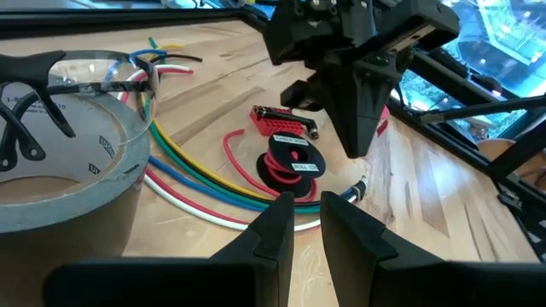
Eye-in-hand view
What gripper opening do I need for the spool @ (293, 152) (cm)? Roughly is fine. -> About 5 centimetres.
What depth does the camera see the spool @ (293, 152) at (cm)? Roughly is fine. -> About 29 centimetres.
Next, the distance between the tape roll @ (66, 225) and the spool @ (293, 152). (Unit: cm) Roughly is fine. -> About 21 centimetres.
